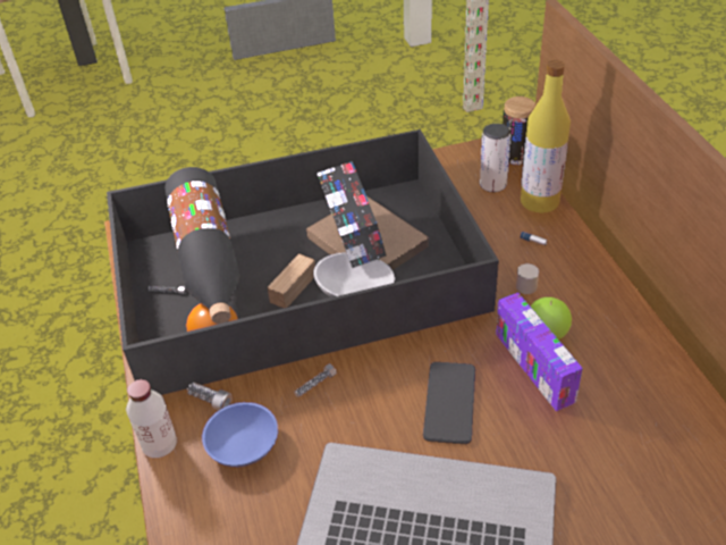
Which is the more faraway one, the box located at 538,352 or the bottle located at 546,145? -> The bottle.
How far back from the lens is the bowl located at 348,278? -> About 148 cm.
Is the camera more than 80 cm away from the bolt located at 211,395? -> Yep.
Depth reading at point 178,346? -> About 128 cm.
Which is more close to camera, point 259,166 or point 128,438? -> Point 259,166.
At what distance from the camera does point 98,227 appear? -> About 264 cm.
